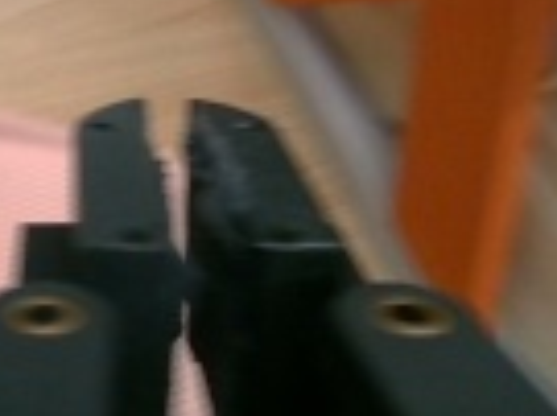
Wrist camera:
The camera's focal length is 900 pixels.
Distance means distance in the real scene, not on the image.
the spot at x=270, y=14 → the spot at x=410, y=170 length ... 3 inches
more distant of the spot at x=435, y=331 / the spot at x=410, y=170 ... the spot at x=410, y=170
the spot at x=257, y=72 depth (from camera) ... 10 inches
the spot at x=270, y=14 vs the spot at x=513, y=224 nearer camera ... the spot at x=513, y=224
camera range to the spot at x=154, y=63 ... 10 inches
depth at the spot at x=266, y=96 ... 10 inches
